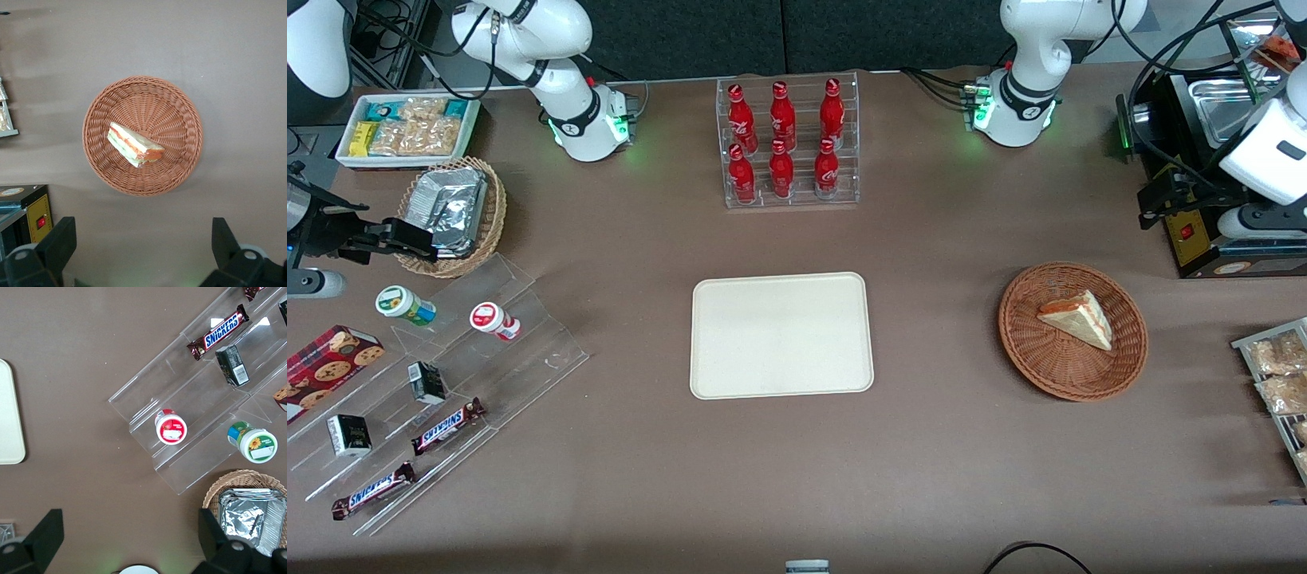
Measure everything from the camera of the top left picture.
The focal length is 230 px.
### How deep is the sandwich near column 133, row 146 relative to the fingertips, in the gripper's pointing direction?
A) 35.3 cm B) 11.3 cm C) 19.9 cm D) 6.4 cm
A) 35.3 cm

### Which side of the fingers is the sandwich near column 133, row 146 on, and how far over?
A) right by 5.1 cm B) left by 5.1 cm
B) left by 5.1 cm

